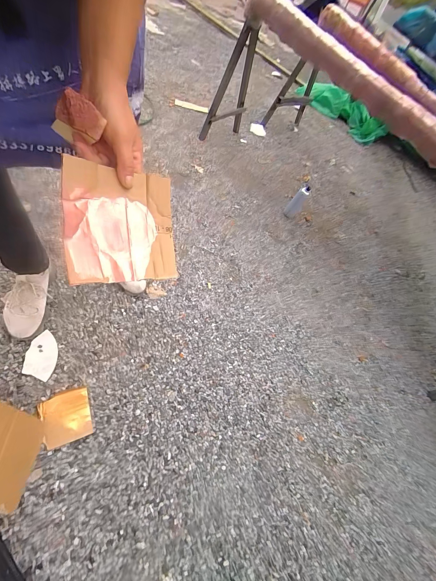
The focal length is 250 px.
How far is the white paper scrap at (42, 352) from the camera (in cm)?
72.4
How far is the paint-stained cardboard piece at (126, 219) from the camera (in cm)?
34.3
